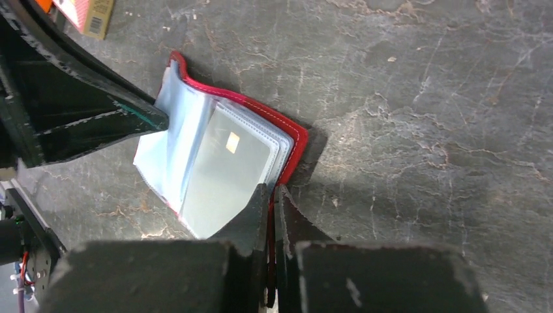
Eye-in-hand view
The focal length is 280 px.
Question: Determine whether the small printed box at (x=89, y=13) is positioned at a distance of less than 40 centimetres from the camera. (yes/no)
Answer: Yes

Question: What is the distance between the camera and the point at (x=441, y=149) (centimetres)? Round it.
Answer: Maybe 12 centimetres.

Question: I want to know how far the card holder at (x=296, y=140) is from the camera. Report lengths in centimetres. Round it.
Answer: Close to 15 centimetres.

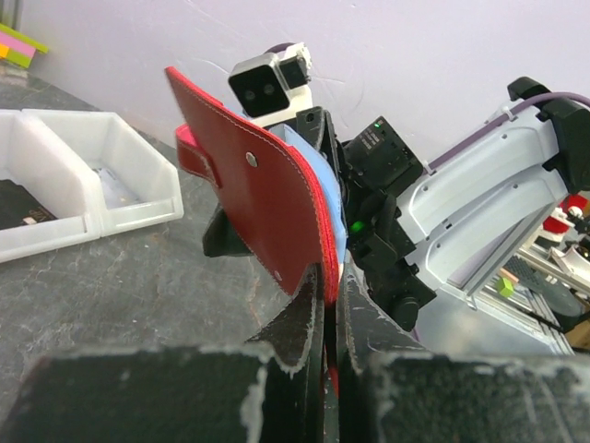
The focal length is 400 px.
Question: Determine whether the point at (x=226, y=89) is positioned at a distance of less than 130 centimetres from the camera. (yes/no)
Answer: Yes

Question: What is the distance between the camera and the point at (x=182, y=245) (centimetres)? Round it.
Answer: Maybe 56 centimetres.

Question: I want to know how far the card holder at (x=253, y=203) is from the camera. Report lengths in centimetres. Round it.
Answer: Close to 18 centimetres.

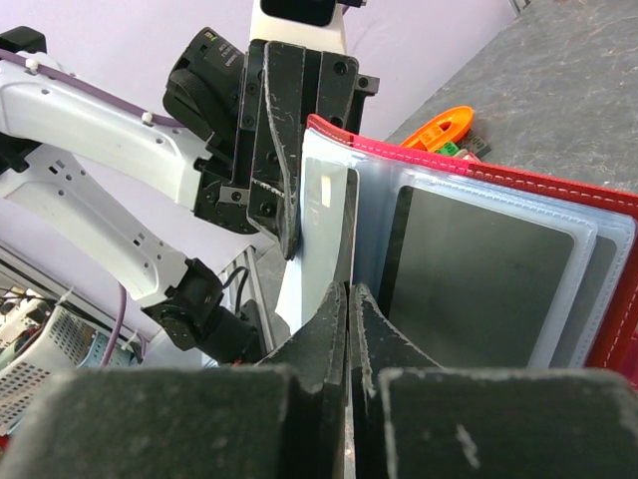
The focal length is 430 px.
Question: Determine whether the pale blue sleeve at (x=317, y=249) is positioned at a distance of less than 7.4 centimetres from the camera. (yes/no)
Answer: No

Question: What is the distance between the camera and the grey credit card at (x=478, y=275) (centimetres)? Round it.
Answer: Maybe 13 centimetres.

Question: I want to know how far the point at (x=152, y=240) is from the camera. Report lengths in centimetres. Round it.
Answer: Close to 51 centimetres.

